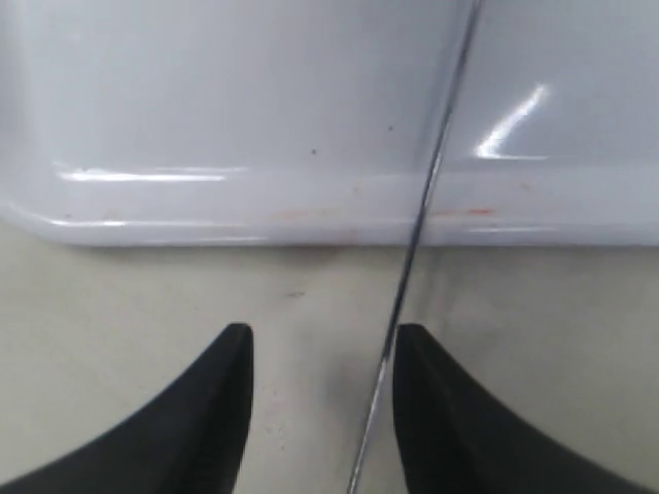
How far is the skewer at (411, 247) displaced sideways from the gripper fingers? Right 2.4 cm.
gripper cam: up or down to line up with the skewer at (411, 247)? Up.
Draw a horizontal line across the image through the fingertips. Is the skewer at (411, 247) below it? No.
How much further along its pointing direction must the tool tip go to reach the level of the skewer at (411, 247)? 2.6 cm.
